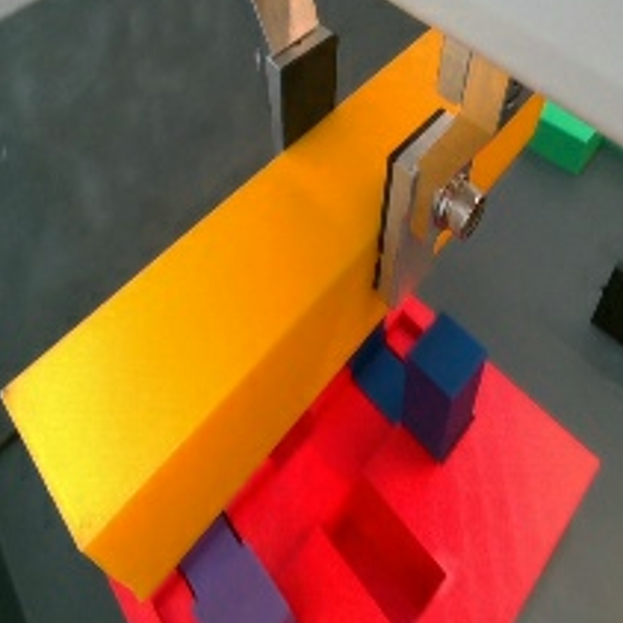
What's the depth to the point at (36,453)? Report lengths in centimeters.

about 11 centimeters

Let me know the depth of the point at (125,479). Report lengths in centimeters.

about 11 centimeters

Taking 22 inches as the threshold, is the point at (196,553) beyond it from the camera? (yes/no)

no

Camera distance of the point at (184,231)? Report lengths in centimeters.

about 42 centimeters

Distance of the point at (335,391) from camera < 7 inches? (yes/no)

no

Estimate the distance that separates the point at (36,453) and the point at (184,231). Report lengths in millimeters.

about 327 millimeters

